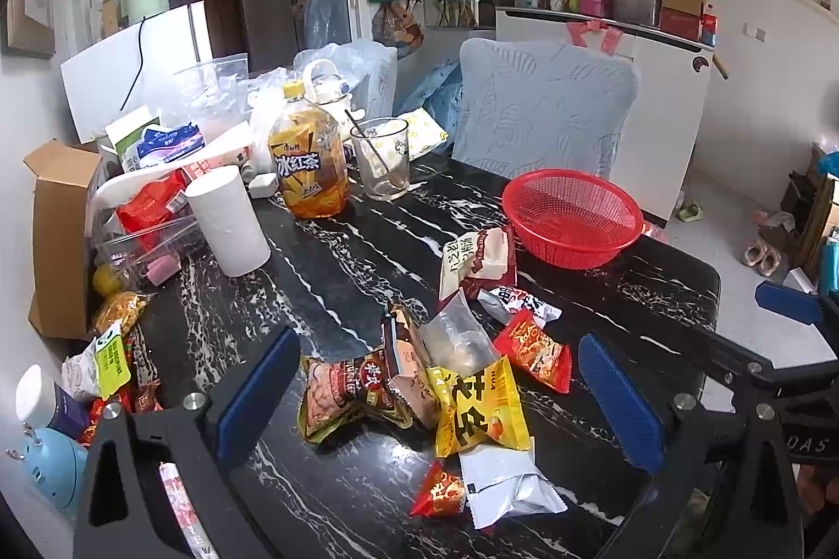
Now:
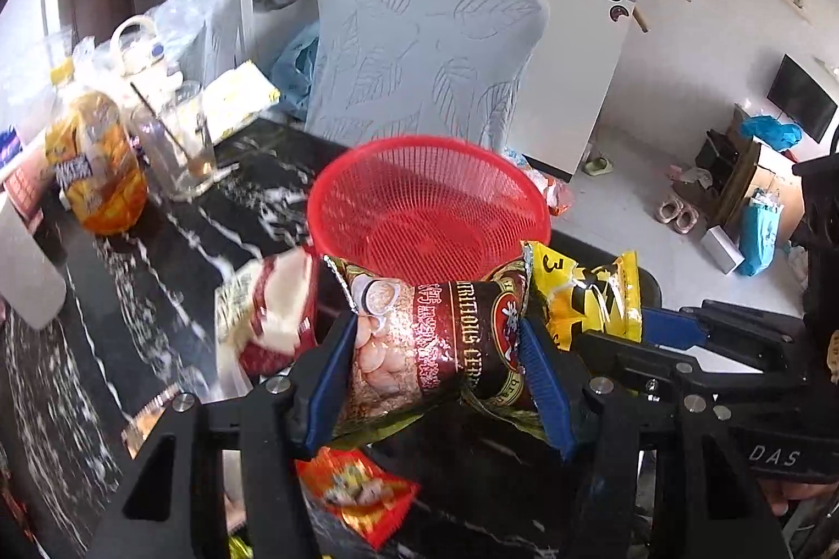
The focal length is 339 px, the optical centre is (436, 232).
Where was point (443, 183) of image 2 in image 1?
[575, 201]
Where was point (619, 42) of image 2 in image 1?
[703, 91]
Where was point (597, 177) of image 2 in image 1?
[689, 223]
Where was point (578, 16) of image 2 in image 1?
[666, 69]
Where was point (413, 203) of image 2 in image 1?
[557, 213]
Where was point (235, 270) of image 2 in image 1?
[442, 243]
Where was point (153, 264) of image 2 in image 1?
[366, 238]
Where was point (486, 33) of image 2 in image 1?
[595, 95]
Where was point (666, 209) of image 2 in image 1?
[751, 253]
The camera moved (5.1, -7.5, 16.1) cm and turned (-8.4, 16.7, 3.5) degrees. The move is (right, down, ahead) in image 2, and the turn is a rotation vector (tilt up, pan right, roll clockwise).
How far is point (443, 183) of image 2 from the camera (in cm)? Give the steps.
Match in image 1: (575, 201)
Lens distortion: too large to triangulate
Estimated depth ≈ 32.5 cm
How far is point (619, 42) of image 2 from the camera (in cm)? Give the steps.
Match in image 1: (703, 91)
Lens distortion: too large to triangulate
Estimated depth ≈ 110.8 cm
